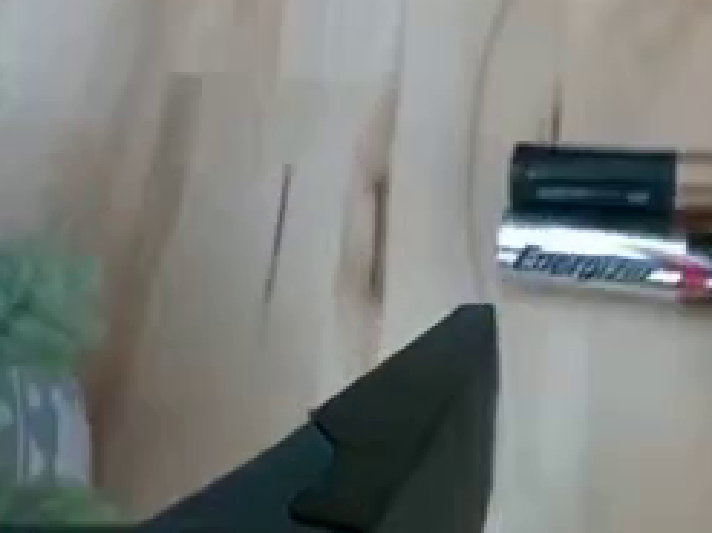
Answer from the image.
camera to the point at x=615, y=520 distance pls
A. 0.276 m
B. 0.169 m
B
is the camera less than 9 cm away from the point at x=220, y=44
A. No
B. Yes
A
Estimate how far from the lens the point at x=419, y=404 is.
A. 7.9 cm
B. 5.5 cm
A
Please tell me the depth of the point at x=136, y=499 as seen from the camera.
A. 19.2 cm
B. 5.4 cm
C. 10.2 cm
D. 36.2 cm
A
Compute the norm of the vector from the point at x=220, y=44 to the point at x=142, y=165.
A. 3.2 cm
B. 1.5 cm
A
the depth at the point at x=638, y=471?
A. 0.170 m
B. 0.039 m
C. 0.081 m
A
